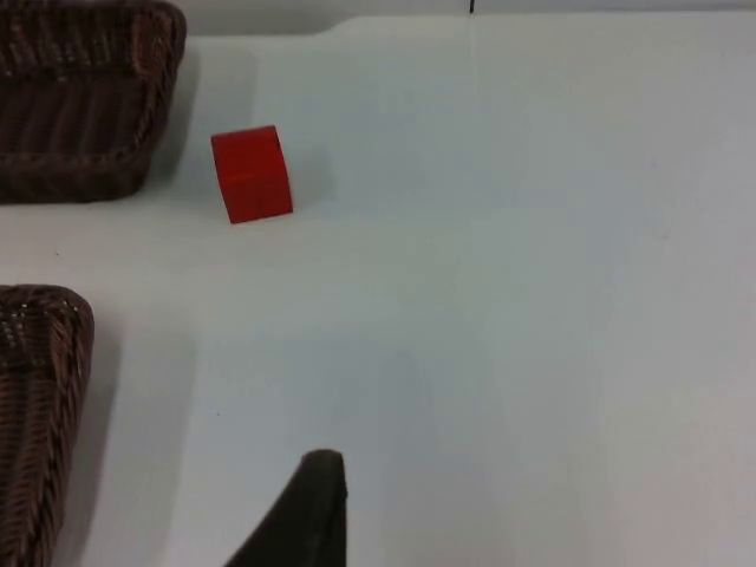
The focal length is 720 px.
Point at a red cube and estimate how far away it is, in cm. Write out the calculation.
Position in the image: (251, 165)
Opposite edges: (244, 130), (260, 217)
Apparent size = sqrt((260 - 244)^2 + (217 - 130)^2) = 88 px
Physical size: about 6.5 cm
Distance = focal length * physical size / apparent size = 720 * 6.5 / 88 = 53.2 cm
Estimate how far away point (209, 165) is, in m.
0.59
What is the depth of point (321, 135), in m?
0.60
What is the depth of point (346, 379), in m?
0.48
